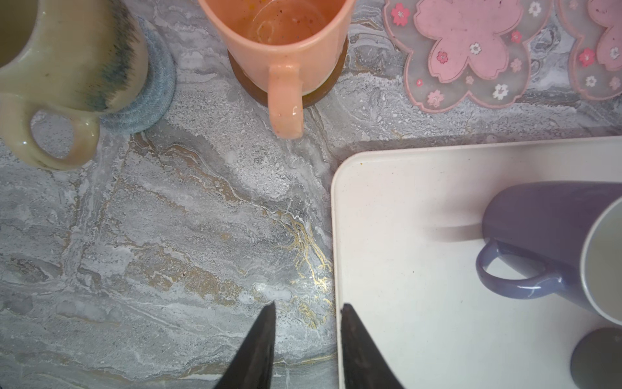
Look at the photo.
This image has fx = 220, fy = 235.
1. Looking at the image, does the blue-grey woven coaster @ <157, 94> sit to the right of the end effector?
no
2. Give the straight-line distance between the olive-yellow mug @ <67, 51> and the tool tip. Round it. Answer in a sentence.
Distance from the claw tips to the olive-yellow mug @ <67, 51> is estimated at 19 centimetres.
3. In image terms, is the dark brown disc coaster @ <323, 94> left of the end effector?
no
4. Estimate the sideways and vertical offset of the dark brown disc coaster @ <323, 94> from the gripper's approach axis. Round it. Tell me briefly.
Move the gripper 2 centimetres right and 7 centimetres up.
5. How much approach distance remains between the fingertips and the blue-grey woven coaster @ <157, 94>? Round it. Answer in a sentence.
Counting only the direction the gripper points, the blue-grey woven coaster @ <157, 94> is ahead of the jaw tips by 16 centimetres.
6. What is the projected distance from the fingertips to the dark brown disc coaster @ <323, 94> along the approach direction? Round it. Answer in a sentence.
Moving straight along its axis, the tool tip reaches the level of the dark brown disc coaster @ <323, 94> after 16 centimetres.
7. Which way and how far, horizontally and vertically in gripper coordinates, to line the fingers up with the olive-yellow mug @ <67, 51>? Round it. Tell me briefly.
Move 14 centimetres left and 10 centimetres up.
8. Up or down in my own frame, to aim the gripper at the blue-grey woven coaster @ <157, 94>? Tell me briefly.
It's up.
